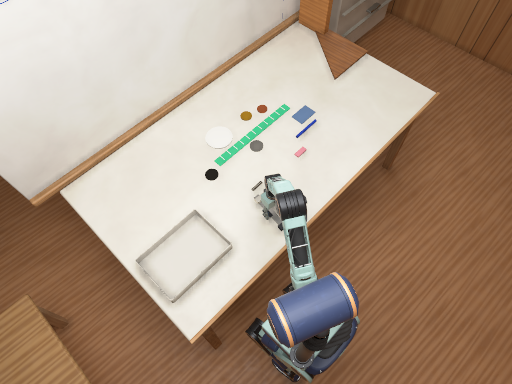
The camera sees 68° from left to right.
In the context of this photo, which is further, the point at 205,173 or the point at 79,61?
the point at 205,173

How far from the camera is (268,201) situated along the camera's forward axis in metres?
1.631

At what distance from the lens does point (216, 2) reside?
6.472 feet

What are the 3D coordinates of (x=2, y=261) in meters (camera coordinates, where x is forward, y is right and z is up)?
(2.534, -1.707, -0.468)

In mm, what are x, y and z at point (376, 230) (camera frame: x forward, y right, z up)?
(2573, 824, -263)

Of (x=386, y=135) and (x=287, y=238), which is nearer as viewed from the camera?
(x=287, y=238)

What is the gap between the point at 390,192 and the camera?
2.717 meters

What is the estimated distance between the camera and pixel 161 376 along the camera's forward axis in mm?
2159

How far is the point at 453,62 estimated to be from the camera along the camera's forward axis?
11.011 feet

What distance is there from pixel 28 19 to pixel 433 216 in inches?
99.83

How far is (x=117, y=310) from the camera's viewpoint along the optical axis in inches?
92.59

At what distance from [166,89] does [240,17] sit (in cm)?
60.5

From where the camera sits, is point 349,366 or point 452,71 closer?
point 349,366

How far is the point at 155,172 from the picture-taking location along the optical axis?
196.5cm

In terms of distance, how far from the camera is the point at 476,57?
3.380m

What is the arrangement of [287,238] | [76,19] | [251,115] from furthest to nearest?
[251,115] > [76,19] > [287,238]

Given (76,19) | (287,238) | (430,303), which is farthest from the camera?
(430,303)

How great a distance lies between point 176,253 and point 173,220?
0.174 meters

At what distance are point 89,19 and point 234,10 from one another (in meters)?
0.860

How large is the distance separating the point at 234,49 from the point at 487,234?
2.066 metres

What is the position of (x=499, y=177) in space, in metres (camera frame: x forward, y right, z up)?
(2.755, 1.783, 0.106)

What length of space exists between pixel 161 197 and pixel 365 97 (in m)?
1.286

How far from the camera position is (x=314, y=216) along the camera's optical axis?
1806 millimetres
